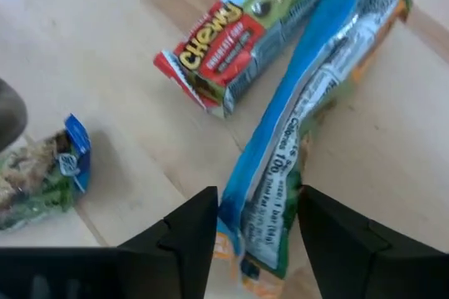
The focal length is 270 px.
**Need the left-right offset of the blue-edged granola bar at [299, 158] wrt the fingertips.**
right 0.013 m

